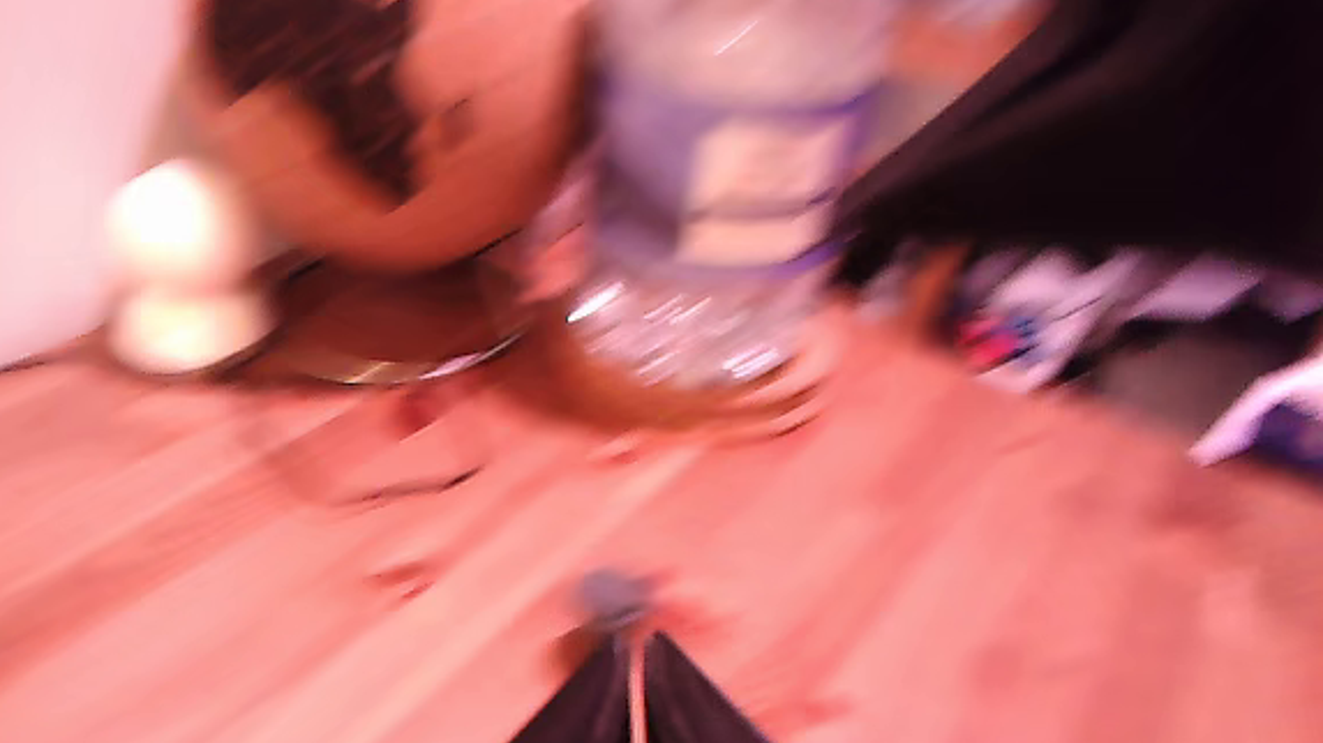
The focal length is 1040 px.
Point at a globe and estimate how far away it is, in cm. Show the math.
Pixel: (391, 56)
Opposite edges: (190, 72), (587, 72)
Size in pixels = 587 − 190 = 397 px
Physical size ≈ 20.8 cm
Depth = focal length × physical size ÷ size in pixels = 1040 × 20.8 ÷ 397 = 54.5 cm
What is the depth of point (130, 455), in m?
0.566
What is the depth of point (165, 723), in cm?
43.0
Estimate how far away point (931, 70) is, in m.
0.861
